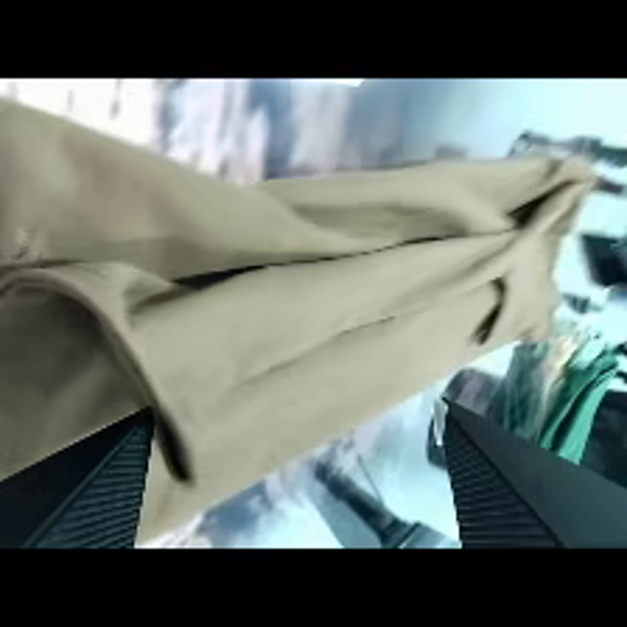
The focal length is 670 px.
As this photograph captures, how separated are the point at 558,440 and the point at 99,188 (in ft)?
3.100

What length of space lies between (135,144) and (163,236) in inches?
1.61

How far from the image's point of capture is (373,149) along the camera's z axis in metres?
0.396

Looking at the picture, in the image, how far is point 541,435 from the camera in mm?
1014

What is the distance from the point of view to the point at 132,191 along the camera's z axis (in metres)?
0.238

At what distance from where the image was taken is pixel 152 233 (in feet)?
0.823

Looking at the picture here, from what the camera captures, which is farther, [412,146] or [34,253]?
[412,146]

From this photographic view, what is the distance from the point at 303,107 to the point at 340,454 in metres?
0.249

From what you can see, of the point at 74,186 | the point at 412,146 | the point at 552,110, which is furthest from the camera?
the point at 552,110

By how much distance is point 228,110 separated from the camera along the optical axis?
0.296m

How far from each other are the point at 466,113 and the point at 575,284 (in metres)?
0.484

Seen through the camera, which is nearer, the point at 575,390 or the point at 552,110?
the point at 552,110

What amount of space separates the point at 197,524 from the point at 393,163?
0.243 metres

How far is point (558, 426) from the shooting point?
1010mm

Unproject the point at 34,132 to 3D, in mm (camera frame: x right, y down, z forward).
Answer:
(-80, -60, 210)

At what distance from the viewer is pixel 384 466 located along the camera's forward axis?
0.559 metres

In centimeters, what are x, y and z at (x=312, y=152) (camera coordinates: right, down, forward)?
(1.0, -8.9, 35.0)

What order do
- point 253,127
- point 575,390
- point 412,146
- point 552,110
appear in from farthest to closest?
point 575,390
point 552,110
point 412,146
point 253,127

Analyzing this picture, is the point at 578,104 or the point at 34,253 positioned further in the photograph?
the point at 578,104

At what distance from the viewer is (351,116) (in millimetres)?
367

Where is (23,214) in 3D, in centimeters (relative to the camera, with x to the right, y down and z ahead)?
(-8.6, -3.5, 21.5)

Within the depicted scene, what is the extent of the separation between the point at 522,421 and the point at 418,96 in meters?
0.652

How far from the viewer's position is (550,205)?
1.861 ft
